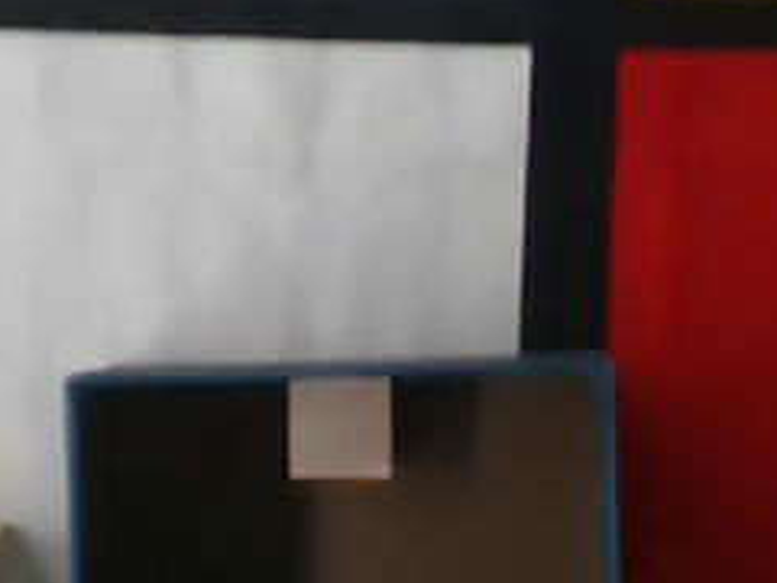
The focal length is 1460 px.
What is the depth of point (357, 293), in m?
0.46
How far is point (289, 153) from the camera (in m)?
0.46
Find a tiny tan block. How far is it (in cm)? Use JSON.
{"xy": [338, 406], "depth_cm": 42.3}
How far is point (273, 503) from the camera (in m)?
0.45
